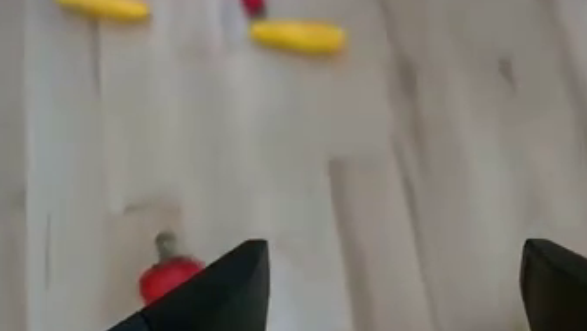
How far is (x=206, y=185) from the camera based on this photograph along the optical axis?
0.347 metres

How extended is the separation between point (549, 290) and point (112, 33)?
35.1 cm

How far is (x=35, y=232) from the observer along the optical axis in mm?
344

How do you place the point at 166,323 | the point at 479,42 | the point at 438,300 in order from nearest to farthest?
the point at 166,323
the point at 438,300
the point at 479,42

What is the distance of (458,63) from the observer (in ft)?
1.189

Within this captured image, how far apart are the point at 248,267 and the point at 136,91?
0.298 m

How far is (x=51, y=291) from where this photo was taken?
0.332 metres

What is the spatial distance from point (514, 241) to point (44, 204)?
0.908 ft

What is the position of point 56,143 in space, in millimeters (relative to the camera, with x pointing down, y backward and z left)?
(-13, -362, 142)

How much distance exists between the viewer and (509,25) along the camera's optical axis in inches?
14.53

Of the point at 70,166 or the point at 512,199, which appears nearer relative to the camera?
the point at 512,199

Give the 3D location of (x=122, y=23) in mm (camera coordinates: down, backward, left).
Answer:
(-93, -386, 110)

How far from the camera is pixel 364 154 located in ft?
1.137

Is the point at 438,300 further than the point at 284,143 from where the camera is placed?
No

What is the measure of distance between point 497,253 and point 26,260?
27.0 cm

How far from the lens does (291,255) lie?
33.0 cm

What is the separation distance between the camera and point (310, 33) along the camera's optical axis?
0.358m

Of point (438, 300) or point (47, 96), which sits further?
point (47, 96)

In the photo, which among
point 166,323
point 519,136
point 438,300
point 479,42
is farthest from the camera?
point 479,42

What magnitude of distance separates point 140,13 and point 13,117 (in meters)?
0.101

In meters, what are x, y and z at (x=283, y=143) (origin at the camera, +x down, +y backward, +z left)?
(-0.013, -0.352, 0.005)

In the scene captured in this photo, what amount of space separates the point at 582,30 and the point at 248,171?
241 millimetres

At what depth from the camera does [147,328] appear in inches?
2.87
